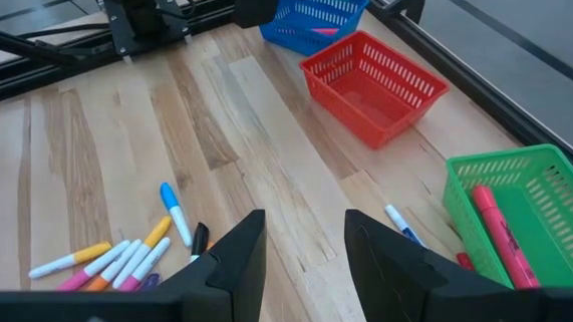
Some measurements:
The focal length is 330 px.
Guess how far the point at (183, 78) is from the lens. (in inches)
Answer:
approximately 20.0 inches
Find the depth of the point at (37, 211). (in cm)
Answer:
approximately 38.5 centimetres
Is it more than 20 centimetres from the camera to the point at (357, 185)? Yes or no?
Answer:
yes
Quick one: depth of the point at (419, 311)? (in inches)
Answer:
approximately 2.4 inches
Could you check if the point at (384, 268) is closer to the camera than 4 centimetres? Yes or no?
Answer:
no
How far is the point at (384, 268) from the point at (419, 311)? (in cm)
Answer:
approximately 1.4 centimetres
